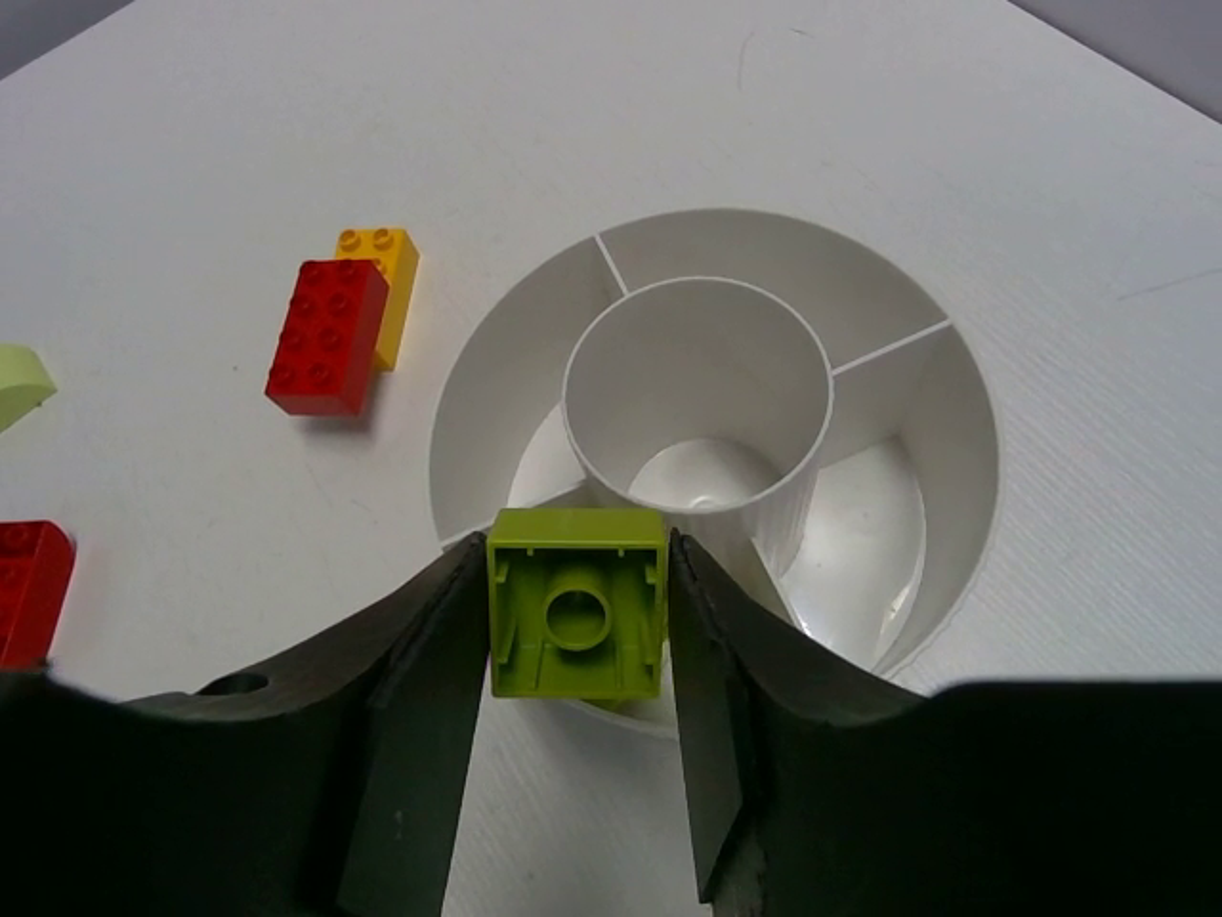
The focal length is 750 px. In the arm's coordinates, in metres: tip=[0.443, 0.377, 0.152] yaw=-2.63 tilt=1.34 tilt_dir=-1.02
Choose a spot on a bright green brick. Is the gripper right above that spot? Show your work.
Bright green brick: pixel (575, 574)
Spot straight below the gripper: (580, 552)
Offset right in the picture ≈ 0.001 m
Offset up in the picture ≈ -0.008 m
Picture right, in the arm's axes = (cos(yaw), sin(yaw)) = (cos(-2.63), sin(-2.63)) = (-0.872, -0.490)
Picture up, in the arm's axes = (-sin(yaw), cos(yaw)) = (0.490, -0.872)
Move = offset right × picture right + offset up × picture up = 0.001 × (-0.872, -0.490) + (-0.008) × (0.490, -0.872) = (-0.005, 0.006) m
Goal = tip + move = (0.443, 0.377) + (-0.005, 0.006) = (0.438, 0.383) m
Length of the move = √((-0.005)² + 0.006²) = 0.008 m
Lined up (within 0.02 m)? 0.008 < 0.02, so yes
